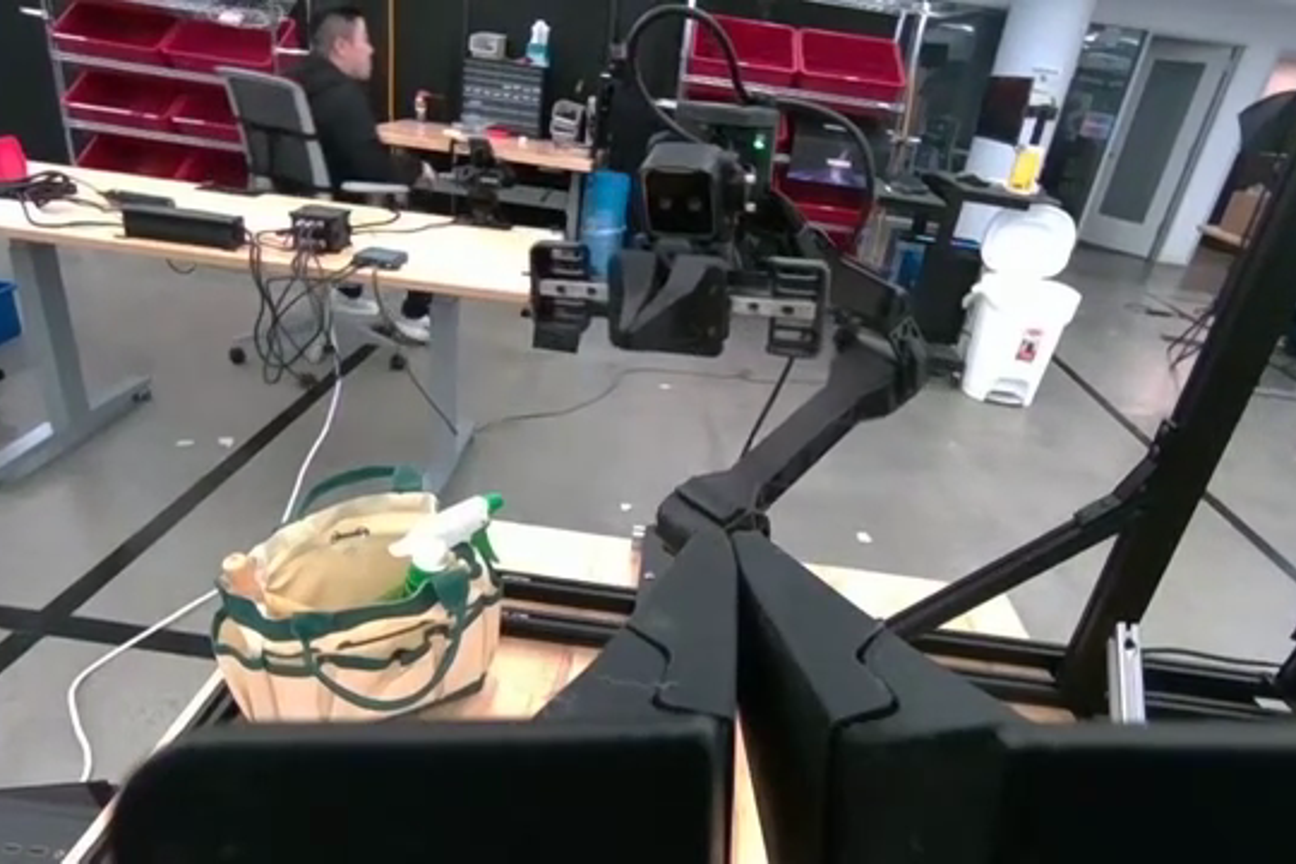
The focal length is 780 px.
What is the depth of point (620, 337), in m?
0.413
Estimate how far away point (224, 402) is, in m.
2.878
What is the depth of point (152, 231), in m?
1.920
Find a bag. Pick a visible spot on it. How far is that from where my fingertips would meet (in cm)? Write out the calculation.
Where the fingertips would meet: at (733, 574), depth ≈ 11.0 cm
Bag: at (337, 649), depth ≈ 53.0 cm
Ahead = object depth - fingertip depth = 53.0 - 11.0 = 42.0 cm
Right of the fingertips ≈ -23.2 cm
Down from the fingertips ≈ 12.5 cm
Distance = √(ahead² + right² + down²) = √(42.0² + (-23.2)² + 12.5²) = 49.6 cm
